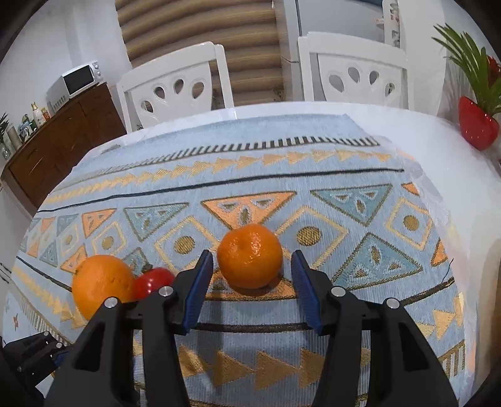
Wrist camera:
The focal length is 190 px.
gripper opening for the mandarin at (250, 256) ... 4 cm
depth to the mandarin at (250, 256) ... 11 cm
